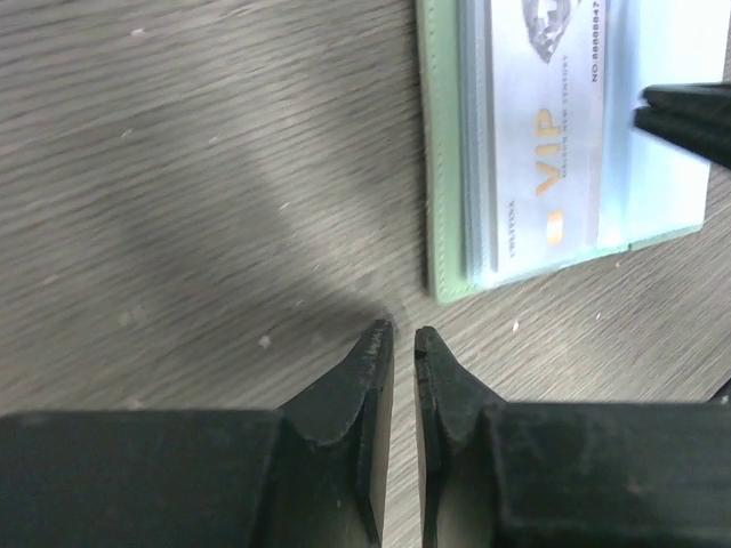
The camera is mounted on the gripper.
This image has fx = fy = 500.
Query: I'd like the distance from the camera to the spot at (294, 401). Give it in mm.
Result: 89 mm
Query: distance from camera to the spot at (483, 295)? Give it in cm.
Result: 17.1 cm
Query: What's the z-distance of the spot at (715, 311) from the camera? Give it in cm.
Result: 25.6 cm
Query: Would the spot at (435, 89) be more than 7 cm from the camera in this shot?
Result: Yes
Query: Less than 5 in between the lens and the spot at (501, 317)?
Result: No
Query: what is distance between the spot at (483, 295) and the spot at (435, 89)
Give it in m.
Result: 0.072 m
